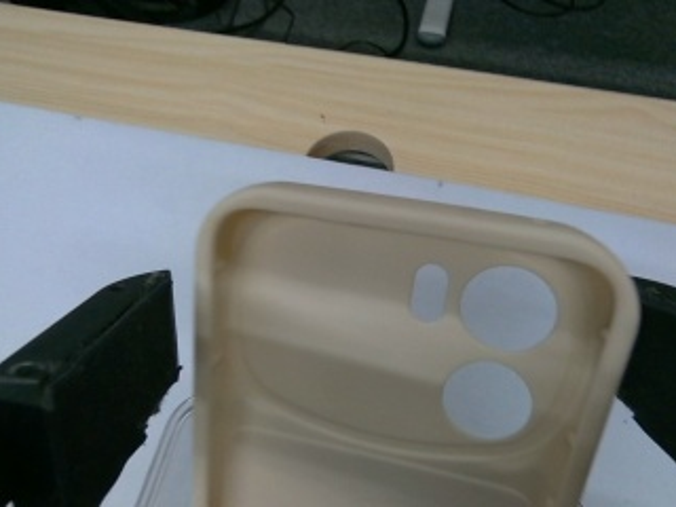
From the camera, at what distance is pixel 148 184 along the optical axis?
23.6 centimetres

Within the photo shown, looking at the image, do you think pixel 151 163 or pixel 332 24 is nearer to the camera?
pixel 151 163

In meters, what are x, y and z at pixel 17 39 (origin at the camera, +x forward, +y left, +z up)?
(0.312, 0.218, 0.146)

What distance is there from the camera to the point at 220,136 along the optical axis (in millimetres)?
265

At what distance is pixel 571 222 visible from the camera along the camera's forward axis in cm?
20.6

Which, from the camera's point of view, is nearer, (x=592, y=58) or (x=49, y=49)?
(x=49, y=49)

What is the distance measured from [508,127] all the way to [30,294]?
0.847 feet

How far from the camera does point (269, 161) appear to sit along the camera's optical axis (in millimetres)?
236

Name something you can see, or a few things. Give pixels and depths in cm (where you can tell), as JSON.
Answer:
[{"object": "beige phone case", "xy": [402, 358]}, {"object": "wooden strip", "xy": [529, 117], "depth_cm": 25.6}]

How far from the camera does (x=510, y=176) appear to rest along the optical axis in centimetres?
24.2

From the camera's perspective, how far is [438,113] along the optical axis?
0.261 m

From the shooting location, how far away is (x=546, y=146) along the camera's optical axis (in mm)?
247

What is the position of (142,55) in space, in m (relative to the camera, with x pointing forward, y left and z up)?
(0.298, 0.127, 0.128)

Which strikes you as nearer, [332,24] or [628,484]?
[628,484]

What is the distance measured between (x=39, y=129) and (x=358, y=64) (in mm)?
188

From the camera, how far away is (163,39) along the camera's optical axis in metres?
0.306

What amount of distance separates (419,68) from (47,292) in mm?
235

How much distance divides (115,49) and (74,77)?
0.032 metres
